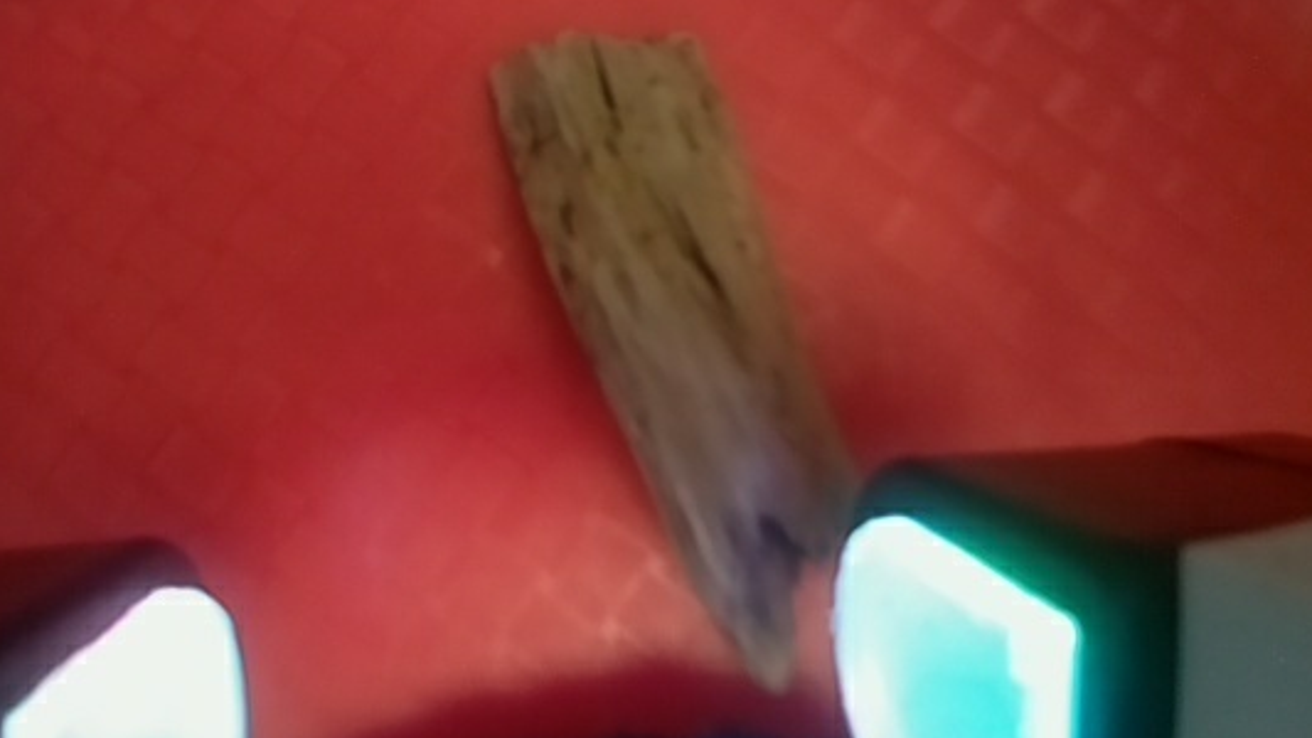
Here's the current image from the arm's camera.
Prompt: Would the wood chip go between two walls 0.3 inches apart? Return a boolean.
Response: false

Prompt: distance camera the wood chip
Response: 2.9 inches

